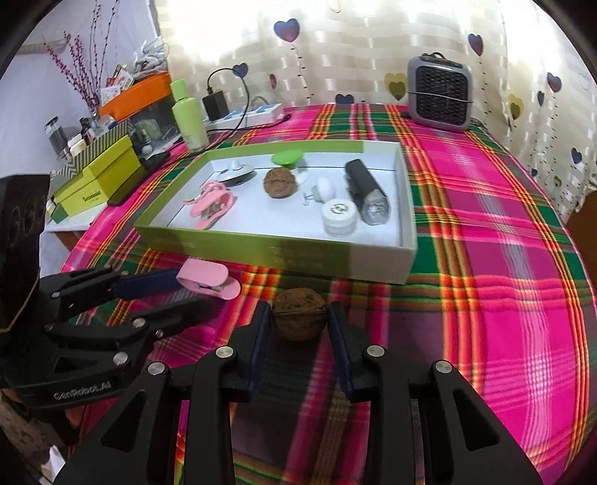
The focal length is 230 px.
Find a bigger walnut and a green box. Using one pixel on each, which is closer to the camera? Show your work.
Bigger walnut: at (278, 182), depth ≈ 20.3 cm
Green box: at (340, 258), depth ≈ 13.3 cm
Compare the depths: 13.3 < 20.3
Closer to the camera: green box
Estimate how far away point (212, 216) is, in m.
0.208
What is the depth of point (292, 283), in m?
0.155
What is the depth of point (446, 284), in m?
0.130
